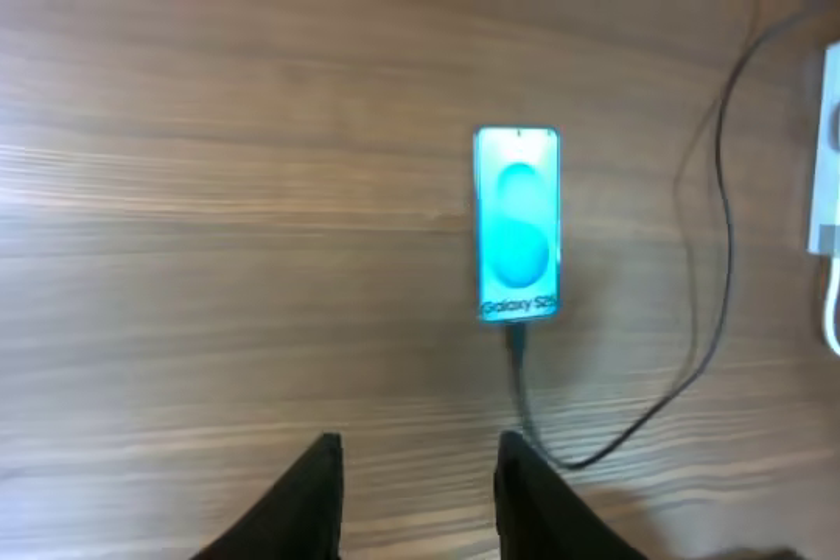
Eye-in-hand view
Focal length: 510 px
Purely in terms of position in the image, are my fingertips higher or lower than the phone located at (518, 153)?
lower
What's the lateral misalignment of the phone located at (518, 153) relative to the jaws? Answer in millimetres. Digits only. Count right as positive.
69
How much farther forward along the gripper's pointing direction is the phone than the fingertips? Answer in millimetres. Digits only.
306
